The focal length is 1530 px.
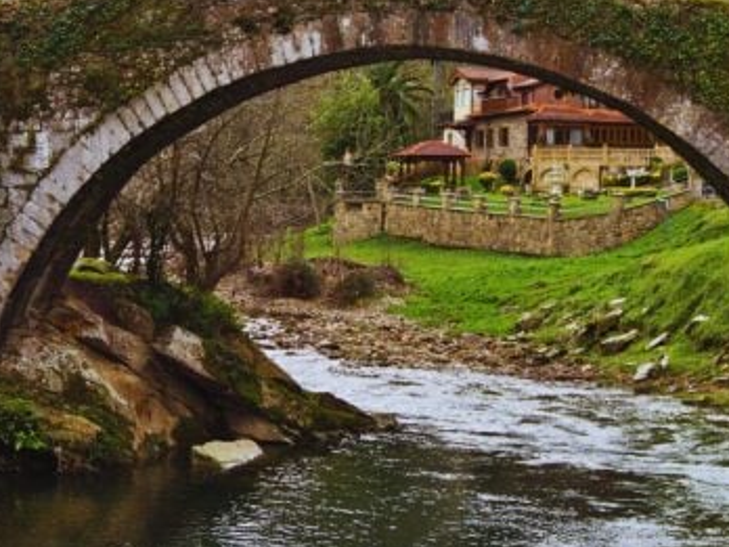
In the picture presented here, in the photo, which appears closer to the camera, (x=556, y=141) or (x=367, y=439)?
(x=367, y=439)

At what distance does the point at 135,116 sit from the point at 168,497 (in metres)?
4.90

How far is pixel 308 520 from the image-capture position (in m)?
17.2

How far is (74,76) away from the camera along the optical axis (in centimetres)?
2013

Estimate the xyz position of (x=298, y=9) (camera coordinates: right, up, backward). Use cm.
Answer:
(-83, 334, -1951)

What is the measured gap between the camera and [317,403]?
77.2 feet

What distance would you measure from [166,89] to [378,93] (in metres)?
48.6

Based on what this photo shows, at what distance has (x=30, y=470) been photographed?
64.6ft

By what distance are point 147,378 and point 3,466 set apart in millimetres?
2970

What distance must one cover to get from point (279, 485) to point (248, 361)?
13.6 ft

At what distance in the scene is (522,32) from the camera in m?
18.9

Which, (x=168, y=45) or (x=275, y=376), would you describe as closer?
(x=168, y=45)

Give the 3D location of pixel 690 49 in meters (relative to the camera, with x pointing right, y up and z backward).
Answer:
(3.92, 2.70, -18.22)

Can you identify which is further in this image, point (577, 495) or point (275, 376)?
point (275, 376)

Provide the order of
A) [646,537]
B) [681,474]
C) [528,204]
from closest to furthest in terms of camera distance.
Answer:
[646,537] < [681,474] < [528,204]

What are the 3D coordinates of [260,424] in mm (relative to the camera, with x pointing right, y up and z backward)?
(-1504, -2198, -22541)

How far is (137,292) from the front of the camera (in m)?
23.3

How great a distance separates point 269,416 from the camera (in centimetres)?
2270

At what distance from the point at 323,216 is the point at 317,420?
4283 centimetres

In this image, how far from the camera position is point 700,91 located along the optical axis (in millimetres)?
18152

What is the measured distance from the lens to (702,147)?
59.7ft

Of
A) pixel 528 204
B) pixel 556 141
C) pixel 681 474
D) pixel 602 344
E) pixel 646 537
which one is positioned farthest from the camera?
pixel 556 141

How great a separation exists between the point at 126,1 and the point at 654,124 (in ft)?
22.8
